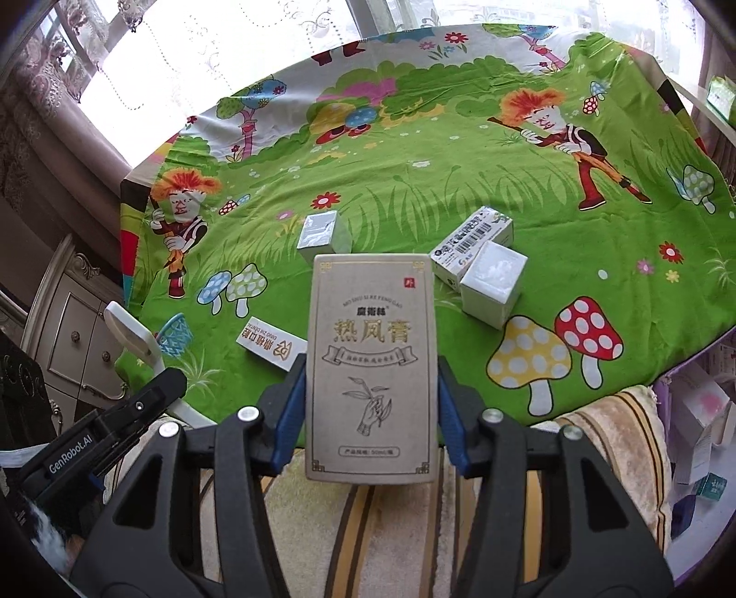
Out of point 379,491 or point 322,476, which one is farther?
point 379,491

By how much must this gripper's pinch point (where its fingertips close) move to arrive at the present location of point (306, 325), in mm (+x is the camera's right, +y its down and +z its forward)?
(-61, 0, 120)

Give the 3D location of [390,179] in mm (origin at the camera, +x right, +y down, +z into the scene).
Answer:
(21, -127, 321)

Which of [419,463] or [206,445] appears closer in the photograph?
[206,445]

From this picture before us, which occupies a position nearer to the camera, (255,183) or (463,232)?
(463,232)

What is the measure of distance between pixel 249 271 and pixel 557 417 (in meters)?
0.330

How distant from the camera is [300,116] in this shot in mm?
442

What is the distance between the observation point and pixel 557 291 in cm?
19.2

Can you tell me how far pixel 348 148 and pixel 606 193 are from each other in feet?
1.177

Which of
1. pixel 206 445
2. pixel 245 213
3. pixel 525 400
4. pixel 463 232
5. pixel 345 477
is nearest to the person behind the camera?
pixel 206 445

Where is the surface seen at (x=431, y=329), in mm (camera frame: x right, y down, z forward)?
(23, 17, 108)

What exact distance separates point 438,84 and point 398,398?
1.606 feet

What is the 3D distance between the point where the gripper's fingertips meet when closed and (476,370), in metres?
0.095

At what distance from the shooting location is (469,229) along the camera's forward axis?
218 mm

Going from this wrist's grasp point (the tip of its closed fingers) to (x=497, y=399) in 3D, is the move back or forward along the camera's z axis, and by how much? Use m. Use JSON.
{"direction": "forward", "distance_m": 0.040}

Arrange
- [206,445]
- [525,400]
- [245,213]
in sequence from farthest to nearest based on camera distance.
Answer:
1. [245,213]
2. [525,400]
3. [206,445]

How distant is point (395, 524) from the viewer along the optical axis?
0.320 feet

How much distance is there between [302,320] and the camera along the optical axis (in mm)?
254

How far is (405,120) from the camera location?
0.394 m

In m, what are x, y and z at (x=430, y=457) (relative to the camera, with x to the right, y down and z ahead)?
(0.021, 0.063, 0.089)

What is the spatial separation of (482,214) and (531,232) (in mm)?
53

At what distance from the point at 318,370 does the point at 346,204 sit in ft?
0.826

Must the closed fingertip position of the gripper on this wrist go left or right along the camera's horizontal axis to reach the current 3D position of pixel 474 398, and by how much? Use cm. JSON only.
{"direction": "right", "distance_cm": 3.4}

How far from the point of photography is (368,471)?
0.289 feet

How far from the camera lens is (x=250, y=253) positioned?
323mm

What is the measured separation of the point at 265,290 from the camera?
287 millimetres

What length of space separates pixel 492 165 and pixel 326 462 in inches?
12.77
